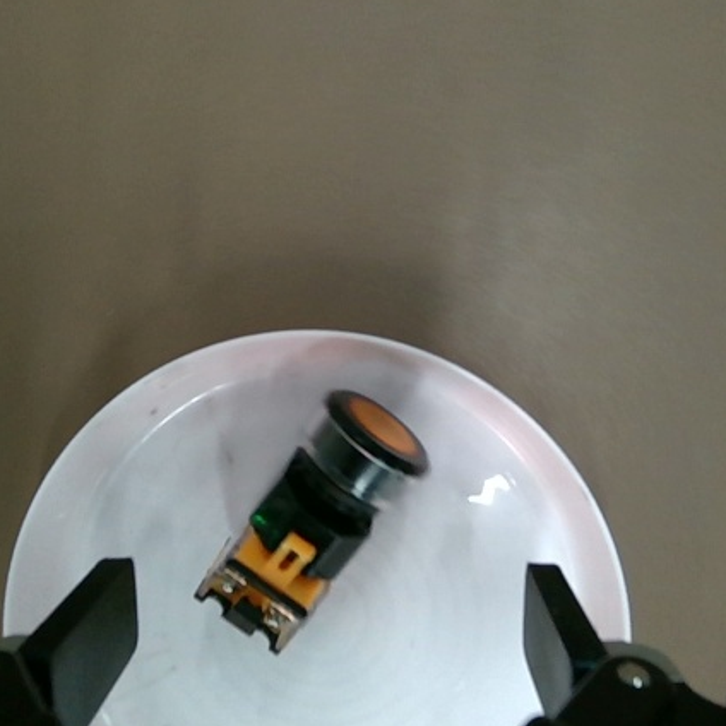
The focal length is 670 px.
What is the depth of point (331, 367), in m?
0.201
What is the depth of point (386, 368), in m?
0.199
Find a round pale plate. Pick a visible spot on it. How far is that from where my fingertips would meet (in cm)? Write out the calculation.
Where the fingertips would meet: pixel (337, 579), depth ≈ 16.4 cm
Round pale plate: pixel (408, 660), depth ≈ 21.1 cm
Ahead = object depth − fingertip depth = 21.1 − 16.4 = 4.7 cm
Right of the fingertips ≈ 2.0 cm
Down from the fingertips ≈ 4.3 cm
Straight-line distance = √(ahead² + right² + down²) = √(4.7² + 2.0² + 4.3²) = 6.7 cm
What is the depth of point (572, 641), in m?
0.116
